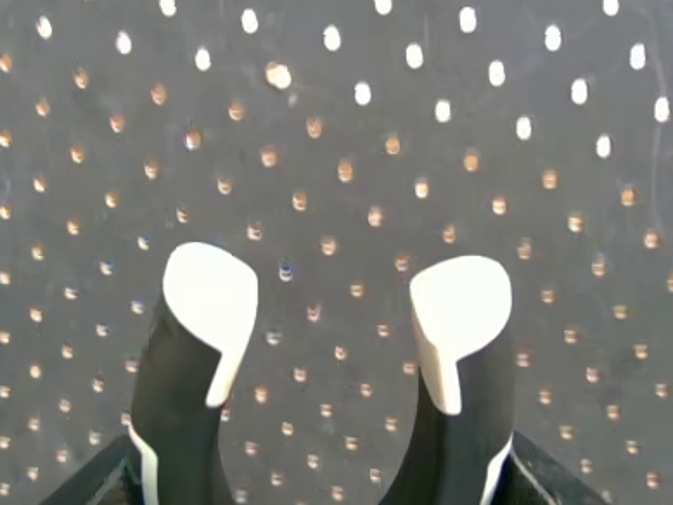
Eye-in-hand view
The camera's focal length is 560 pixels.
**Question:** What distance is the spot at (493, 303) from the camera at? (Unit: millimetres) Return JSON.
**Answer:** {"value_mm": 75}

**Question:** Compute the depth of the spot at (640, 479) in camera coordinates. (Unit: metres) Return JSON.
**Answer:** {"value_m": 0.219}

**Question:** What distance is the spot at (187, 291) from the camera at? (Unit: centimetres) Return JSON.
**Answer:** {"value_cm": 7.4}

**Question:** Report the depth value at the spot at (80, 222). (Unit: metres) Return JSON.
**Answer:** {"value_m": 0.192}

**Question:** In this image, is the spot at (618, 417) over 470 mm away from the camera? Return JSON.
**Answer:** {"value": false}

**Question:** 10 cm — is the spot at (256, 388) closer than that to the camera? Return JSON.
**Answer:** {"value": false}

